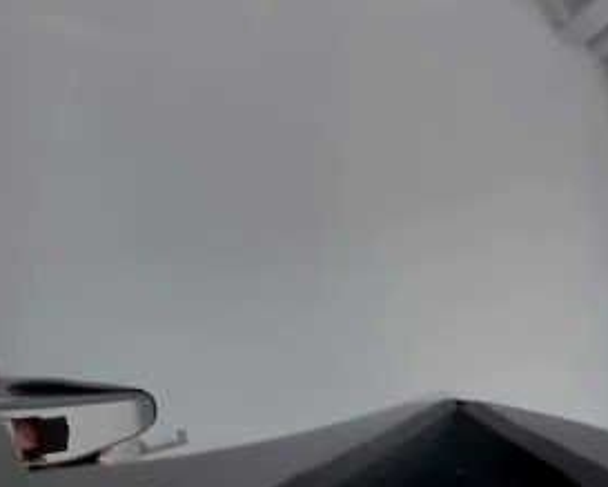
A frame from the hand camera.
Query: What is the depth value of pixel 250,74?
A: 56.9 centimeters
B: 153.2 centimeters
C: 93.4 centimeters
Result: C
Query: Checking: how far is pixel 569,147 from my camera right now?
A: 388.6 centimeters
B: 191.0 centimeters
C: 790.4 centimeters
D: 93.9 centimeters
Result: D
Query: How far is pixel 560,350 from me, looking through this camera?
A: 82.6 centimeters
B: 53.1 centimeters
C: 34.2 centimeters
Result: A
Query: How much distance separates the camera from pixel 535,330?
A: 339.7 centimeters
B: 133.6 centimeters
C: 213.0 centimeters
D: 83.8 centimeters
Result: D
